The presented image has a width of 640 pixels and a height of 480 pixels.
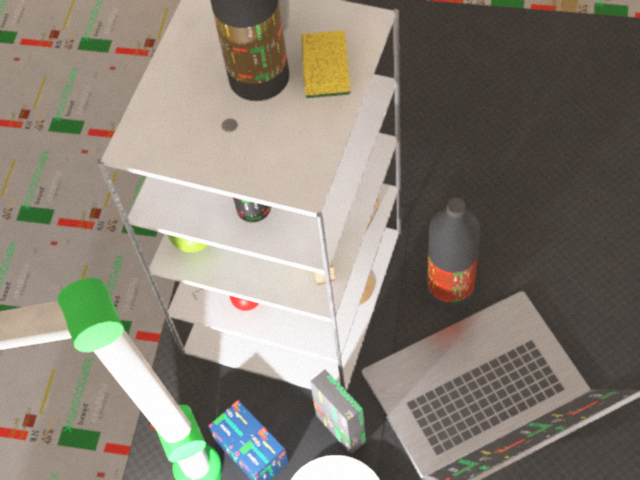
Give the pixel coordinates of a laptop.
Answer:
[485,392]

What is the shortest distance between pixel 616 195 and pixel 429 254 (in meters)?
0.467

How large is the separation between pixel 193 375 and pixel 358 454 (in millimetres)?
346

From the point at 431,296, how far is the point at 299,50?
0.661 metres

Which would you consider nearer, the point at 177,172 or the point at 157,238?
the point at 177,172

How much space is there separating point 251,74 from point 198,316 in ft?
1.867

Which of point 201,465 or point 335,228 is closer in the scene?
point 335,228

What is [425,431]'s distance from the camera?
194.3cm

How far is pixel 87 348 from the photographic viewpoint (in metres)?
1.367

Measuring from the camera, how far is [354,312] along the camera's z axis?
6.228 ft

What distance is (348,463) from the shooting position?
74.83 inches

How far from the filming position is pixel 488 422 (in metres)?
1.943

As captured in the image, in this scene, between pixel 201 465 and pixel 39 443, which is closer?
pixel 201 465

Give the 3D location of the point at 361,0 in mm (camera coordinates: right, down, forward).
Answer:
(94, -543, 2480)

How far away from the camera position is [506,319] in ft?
6.698

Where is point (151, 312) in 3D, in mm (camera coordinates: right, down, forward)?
(-442, 190, 2868)

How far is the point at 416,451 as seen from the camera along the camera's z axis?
1.926m

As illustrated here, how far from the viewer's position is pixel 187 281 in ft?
5.807

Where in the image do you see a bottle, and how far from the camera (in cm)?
[452,256], 189.0 cm
